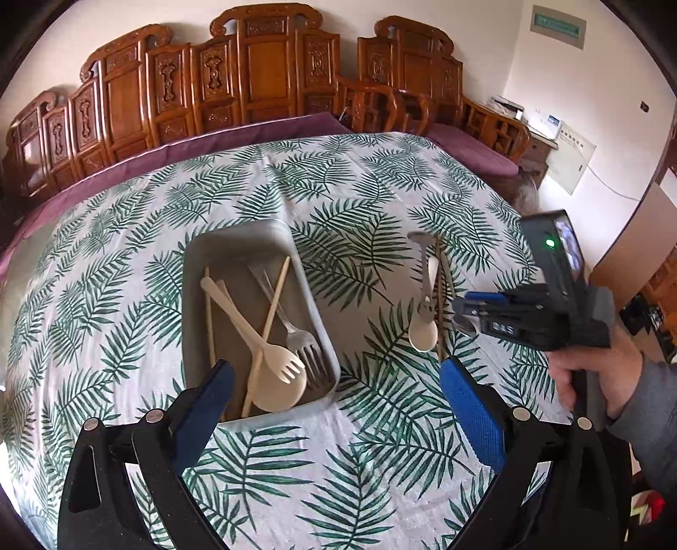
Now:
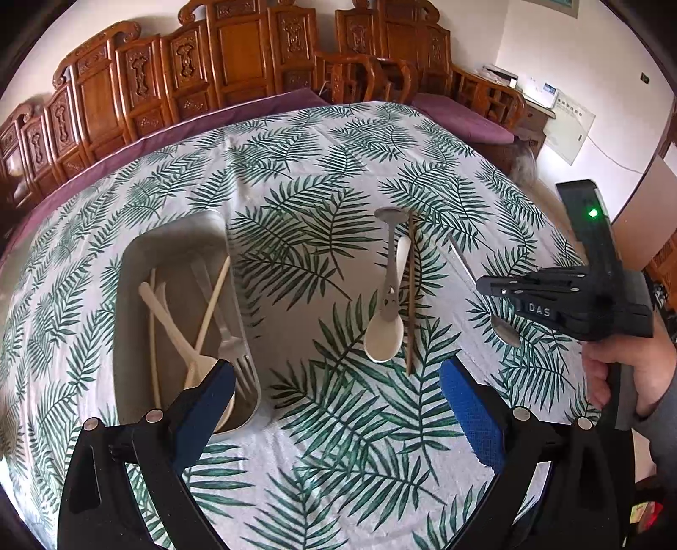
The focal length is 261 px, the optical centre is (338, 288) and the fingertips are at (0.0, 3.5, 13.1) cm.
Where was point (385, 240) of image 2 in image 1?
[417, 259]
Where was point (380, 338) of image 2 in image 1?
[420, 335]
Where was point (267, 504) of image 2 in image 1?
[324, 479]
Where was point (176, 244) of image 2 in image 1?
[236, 247]
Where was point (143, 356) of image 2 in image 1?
[204, 345]
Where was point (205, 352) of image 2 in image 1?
[271, 342]
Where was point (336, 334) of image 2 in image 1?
[382, 332]
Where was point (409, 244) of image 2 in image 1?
[437, 264]
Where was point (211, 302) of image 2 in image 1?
[274, 300]
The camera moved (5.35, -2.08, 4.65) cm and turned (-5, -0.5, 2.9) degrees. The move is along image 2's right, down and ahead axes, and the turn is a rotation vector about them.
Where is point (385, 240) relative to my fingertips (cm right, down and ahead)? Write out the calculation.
Match in image 1: (417, 259)
Lens distortion: too large to triangulate
Depth ≈ 29.1 cm
Right of the camera ≈ 5.4 cm
Down from the camera ≈ -5.4 cm
From the fingertips = (right, down, depth) − fingertips = (5.4, -5.4, 29.1) − (0.0, 3.5, 13.1) = (5.4, -8.9, 16.0) cm
Would closing now pinch that exact spot? no
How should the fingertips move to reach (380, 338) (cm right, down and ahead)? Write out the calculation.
Match in image 1: (420, 335)
Lens distortion: too large to triangulate
Depth ≈ 21.1 cm
Right of the camera ≈ 3.5 cm
Down from the camera ≈ 4.2 cm
From the fingertips = (right, down, depth) − fingertips = (3.5, 4.2, 21.1) − (0.0, 3.5, 13.1) = (3.5, 0.7, 8.0) cm
Would closing now pinch that exact spot? no
